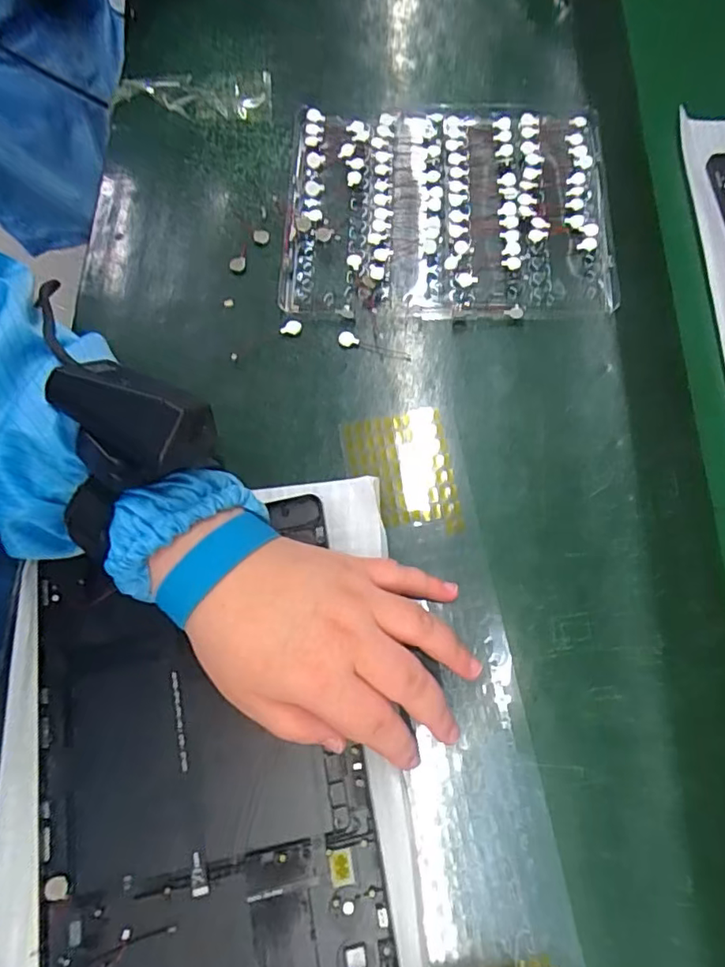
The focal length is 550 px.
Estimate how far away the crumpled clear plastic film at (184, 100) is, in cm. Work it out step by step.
Edges: (115, 104), (271, 95)
Real span ≈ 11.7 cm
Span in the image = √((271 - 115)² + (104 - 95)²) = 156 px
Distance from the camera = focal length · real span / span in the image = 550 · 11.7 / 156 = 41.2 cm
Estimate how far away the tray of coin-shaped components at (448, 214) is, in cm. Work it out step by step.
Edges: (286, 216), (608, 212)
Real span ≈ 22.0 cm
Span in the image = √((608 - 286)² + (216 - 212)²) = 322 px
Distance from the camera = focal length · real span / span in the image = 550 · 22.0 / 322 = 37.6 cm
